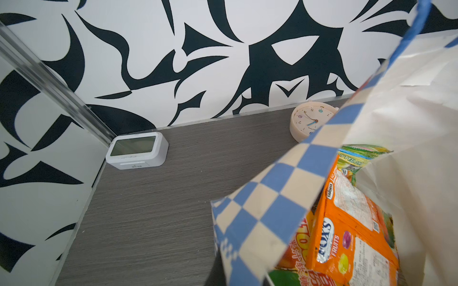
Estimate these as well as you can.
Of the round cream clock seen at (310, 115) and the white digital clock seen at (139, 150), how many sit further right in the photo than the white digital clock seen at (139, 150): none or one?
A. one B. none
A
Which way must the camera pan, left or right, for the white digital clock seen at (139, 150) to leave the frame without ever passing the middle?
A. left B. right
B
